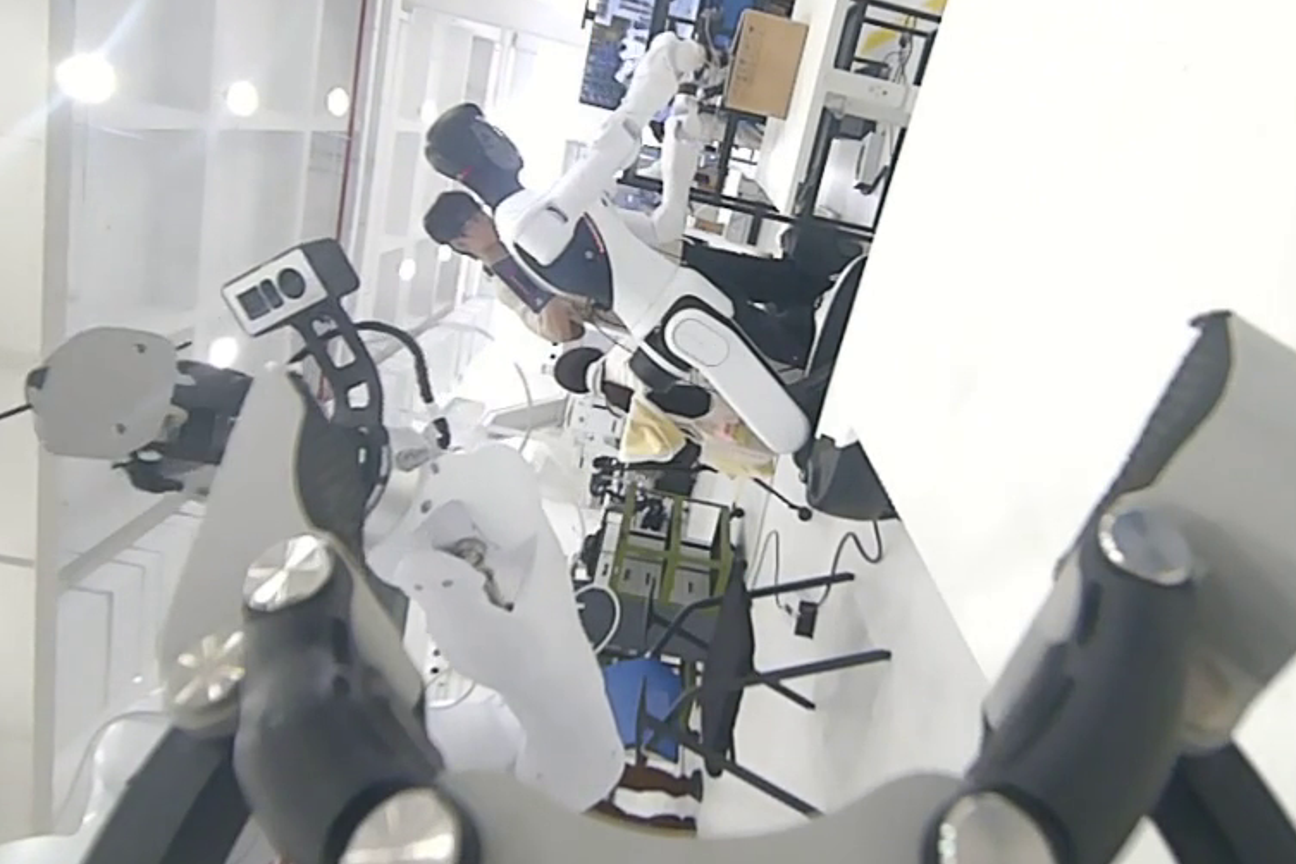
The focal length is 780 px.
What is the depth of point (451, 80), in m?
5.471
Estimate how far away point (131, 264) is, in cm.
394.2
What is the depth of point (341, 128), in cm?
511.2
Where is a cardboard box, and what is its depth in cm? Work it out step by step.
Position in the image: (765, 52)
Opposite edges: (754, 114), (776, 15)
Size in pixels = sqrt((776 - 754)^2 + (114 - 15)^2) = 101 px
Real size ≈ 23.1 cm
Depth = focal length * real size / size in pixels = 780 * 23.1 / 101 = 178.4 cm
